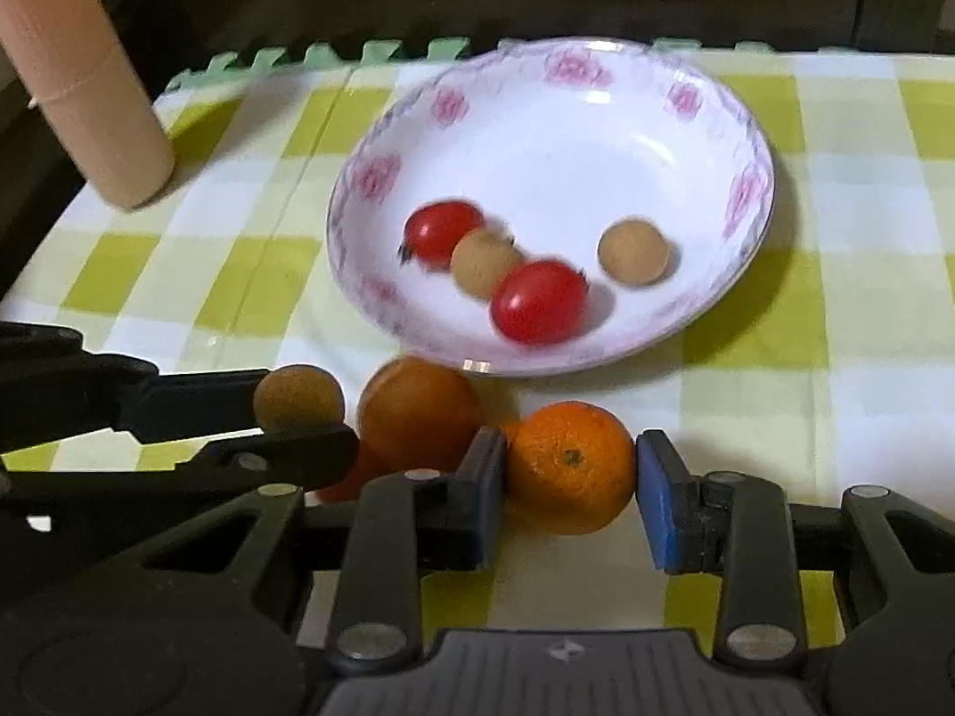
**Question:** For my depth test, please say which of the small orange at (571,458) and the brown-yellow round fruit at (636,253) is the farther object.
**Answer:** the brown-yellow round fruit

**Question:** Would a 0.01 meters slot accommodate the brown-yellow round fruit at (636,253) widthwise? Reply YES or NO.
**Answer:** NO

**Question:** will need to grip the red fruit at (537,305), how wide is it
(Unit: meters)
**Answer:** about 0.032 meters

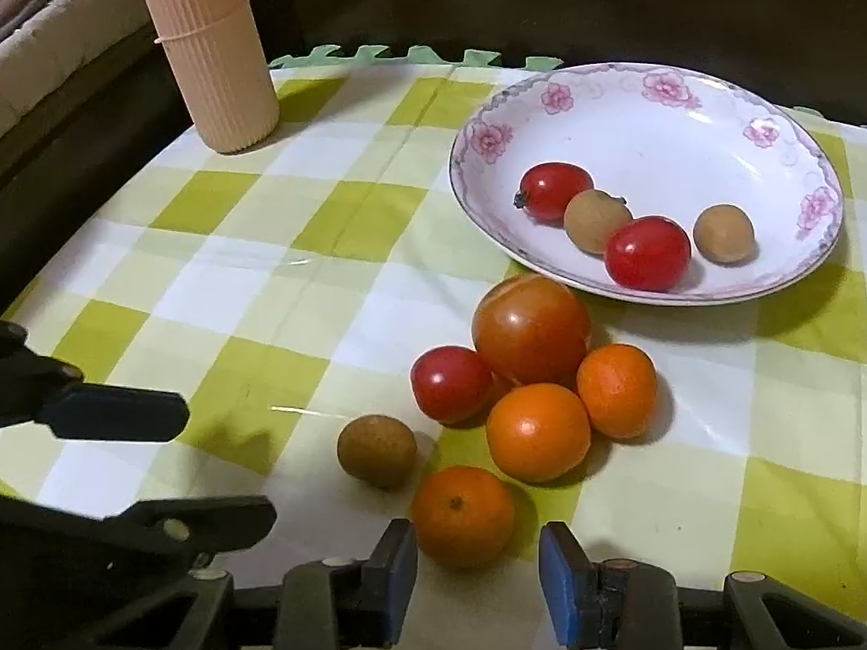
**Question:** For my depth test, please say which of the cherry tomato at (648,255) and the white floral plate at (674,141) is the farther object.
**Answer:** the white floral plate

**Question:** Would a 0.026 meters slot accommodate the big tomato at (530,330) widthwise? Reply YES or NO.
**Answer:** NO

